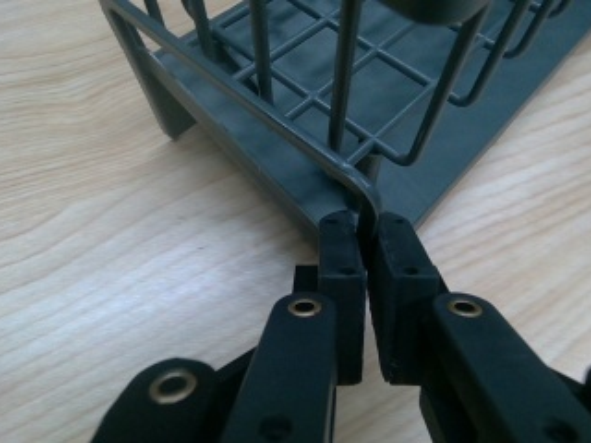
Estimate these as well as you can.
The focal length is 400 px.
What's the distance between pixel <488, 100> and pixel <543, 43> (inches)? A rough figure will do. Answer: 2 in
Pixel <74, 287> — depth (inches)? A rough figure will do. Answer: 5 in
From where this photo was taken, how far away is pixel <488, 100> (inches)? A rough figure will do. Answer: 6 in
